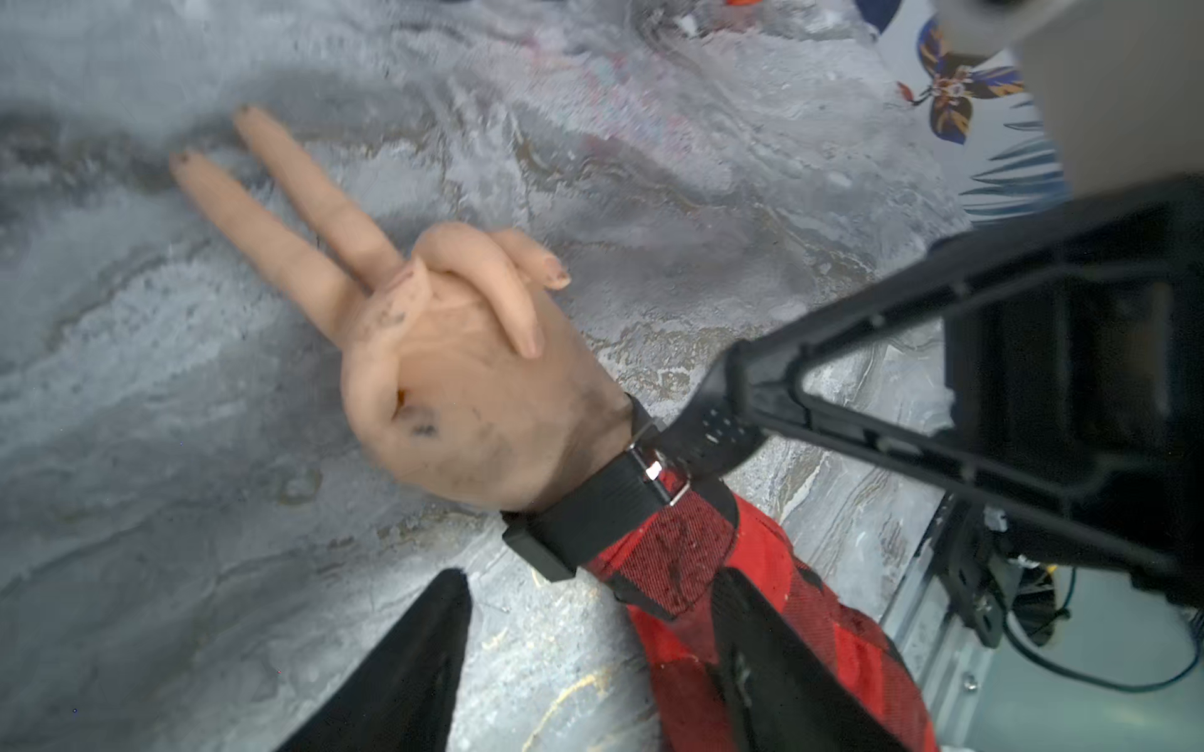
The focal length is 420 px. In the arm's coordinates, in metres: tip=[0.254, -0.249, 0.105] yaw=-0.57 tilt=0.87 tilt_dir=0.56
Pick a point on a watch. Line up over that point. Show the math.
Watch: at (562, 536)
Going straight down, the gripper lands at: (492, 548)
Offset right in the image: about 0.009 m
Offset up in the image: about 0.008 m
Image right, in the arm's axes = (cos(yaw), sin(yaw)) = (cos(-0.57), sin(-0.57)) = (0.842, -0.540)
Image up, in the arm's axes = (-sin(yaw), cos(yaw)) = (0.540, 0.842)
Move = offset right * image right + offset up * image up = 0.009 * (0.842, -0.540) + 0.008 * (0.540, 0.842) = (0.012, 0.002) m
New position = tip + move = (0.254, -0.249) + (0.012, 0.002) = (0.266, -0.247) m
Length of the move = sqrt(0.012^2 + 0.002^2) = 0.012 m
Lined up already (within 0.02 m)? 0.012 < 0.02, so yes
